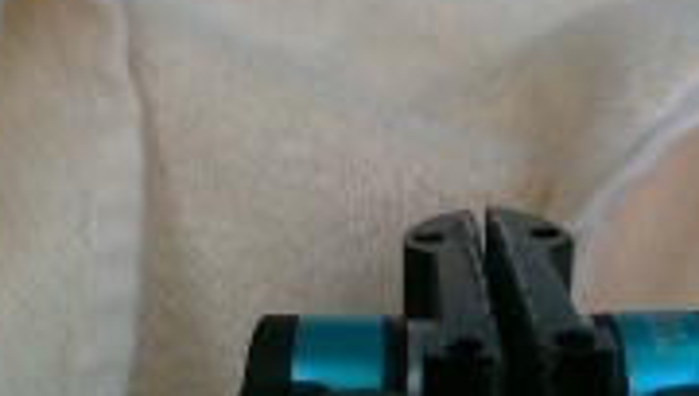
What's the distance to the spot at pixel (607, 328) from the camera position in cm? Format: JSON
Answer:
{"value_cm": 8.5}
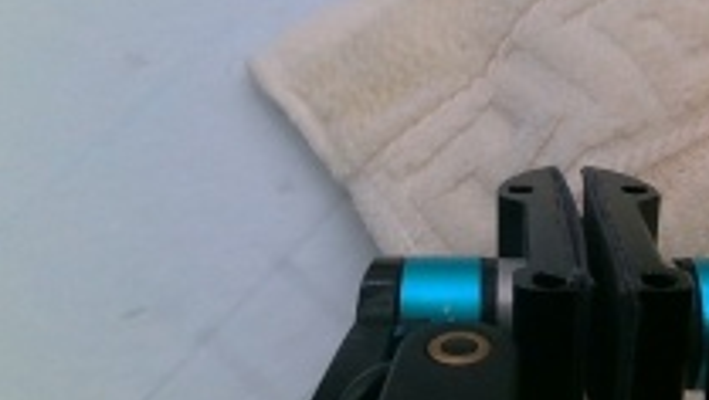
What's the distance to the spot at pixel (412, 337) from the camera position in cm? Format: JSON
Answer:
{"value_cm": 7.4}
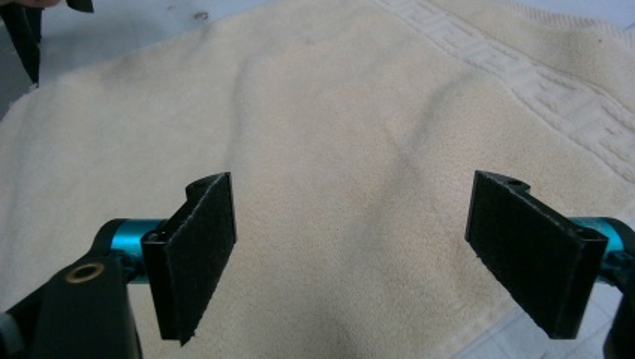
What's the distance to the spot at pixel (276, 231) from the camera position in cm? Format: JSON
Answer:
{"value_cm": 18.0}
